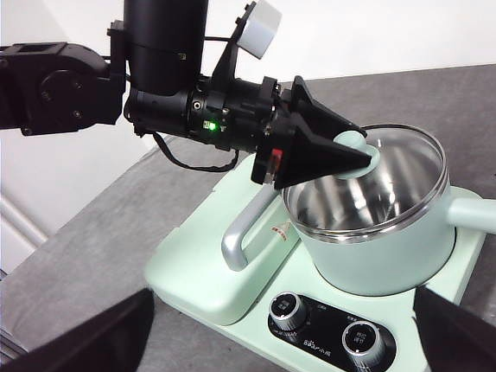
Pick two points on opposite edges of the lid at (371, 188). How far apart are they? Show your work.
Actual size ≈ 14.9 cm
Opposite edges: (310, 235), (436, 140)
Size in the image = √((436 − 310)² + (235 − 140)²) = 158 px
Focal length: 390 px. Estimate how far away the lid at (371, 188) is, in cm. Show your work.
Depth = focal length × actual size ÷ size in the image = 390 × 14.9 ÷ 158 = 36.8 cm
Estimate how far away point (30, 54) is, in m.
0.280
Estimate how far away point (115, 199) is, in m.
0.868
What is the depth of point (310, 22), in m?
0.849
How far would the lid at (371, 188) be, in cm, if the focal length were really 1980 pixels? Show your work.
Depth = focal length × actual size ÷ size in the image = 1980 × 14.9 ÷ 158 = 186.7 cm
